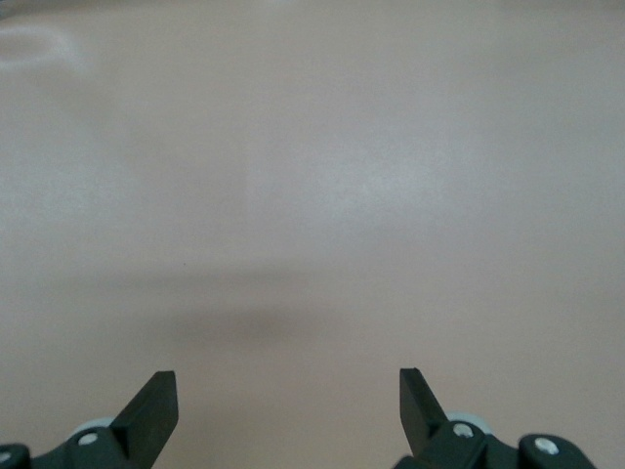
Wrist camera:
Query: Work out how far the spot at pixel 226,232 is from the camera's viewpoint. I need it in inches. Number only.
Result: 25.4
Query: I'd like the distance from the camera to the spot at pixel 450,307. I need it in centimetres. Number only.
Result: 65.1
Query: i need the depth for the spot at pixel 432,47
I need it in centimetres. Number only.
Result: 62.4
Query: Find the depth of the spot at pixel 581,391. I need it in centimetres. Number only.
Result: 66.0
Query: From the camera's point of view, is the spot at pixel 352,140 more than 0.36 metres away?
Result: yes
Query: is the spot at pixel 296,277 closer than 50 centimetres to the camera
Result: no
